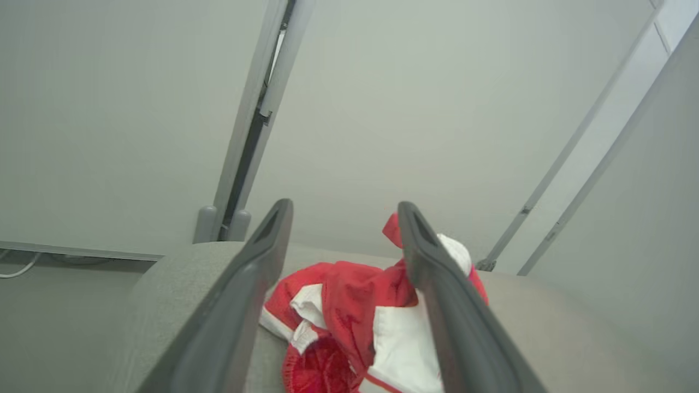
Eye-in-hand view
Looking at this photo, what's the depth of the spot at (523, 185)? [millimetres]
1077
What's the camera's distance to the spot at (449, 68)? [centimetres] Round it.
69
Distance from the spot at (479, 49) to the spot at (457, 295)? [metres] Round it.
0.82
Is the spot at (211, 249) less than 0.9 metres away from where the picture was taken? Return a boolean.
True
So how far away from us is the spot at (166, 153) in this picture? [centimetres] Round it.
55
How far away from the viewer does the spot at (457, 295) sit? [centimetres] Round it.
7
